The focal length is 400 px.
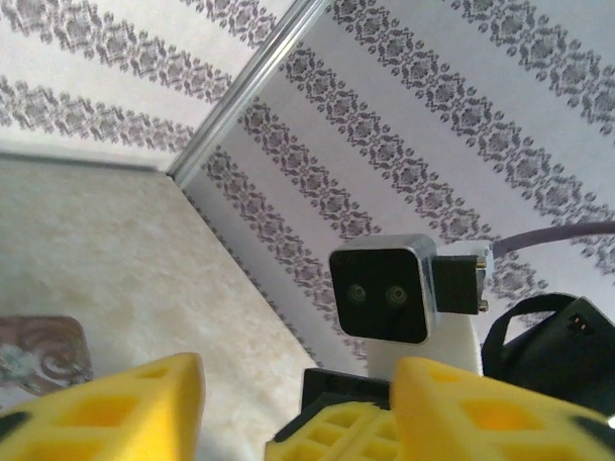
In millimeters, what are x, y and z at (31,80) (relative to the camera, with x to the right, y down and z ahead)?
(-363, -198, 505)

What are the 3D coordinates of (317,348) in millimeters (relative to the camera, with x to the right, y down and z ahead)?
(19, 232, 785)

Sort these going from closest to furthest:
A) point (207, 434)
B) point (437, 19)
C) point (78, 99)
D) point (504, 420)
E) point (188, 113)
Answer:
1. point (504, 420)
2. point (207, 434)
3. point (78, 99)
4. point (437, 19)
5. point (188, 113)

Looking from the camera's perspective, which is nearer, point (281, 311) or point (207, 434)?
point (207, 434)

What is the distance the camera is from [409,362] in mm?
88

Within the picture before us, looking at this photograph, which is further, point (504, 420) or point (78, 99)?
point (78, 99)

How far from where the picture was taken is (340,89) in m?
0.733

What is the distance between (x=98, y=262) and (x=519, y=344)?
0.499 m

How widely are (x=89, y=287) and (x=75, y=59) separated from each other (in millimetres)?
311

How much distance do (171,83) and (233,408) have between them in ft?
1.751

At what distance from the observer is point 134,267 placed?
563 millimetres

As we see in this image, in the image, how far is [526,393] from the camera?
2.89 inches

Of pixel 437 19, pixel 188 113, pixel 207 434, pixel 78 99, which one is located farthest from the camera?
pixel 188 113

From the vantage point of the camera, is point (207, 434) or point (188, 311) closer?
point (207, 434)

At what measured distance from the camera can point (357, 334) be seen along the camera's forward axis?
6.89 inches

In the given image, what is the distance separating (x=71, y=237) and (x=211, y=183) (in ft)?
1.232

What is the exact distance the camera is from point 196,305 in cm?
60.0

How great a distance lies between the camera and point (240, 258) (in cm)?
83.9

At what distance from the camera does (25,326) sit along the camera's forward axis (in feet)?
1.005

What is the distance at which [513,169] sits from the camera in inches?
25.01

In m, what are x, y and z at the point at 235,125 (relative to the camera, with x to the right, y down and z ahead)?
(-0.151, -0.219, 0.827)

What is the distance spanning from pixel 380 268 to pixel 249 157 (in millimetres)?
694

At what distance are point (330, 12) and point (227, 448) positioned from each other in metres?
0.723
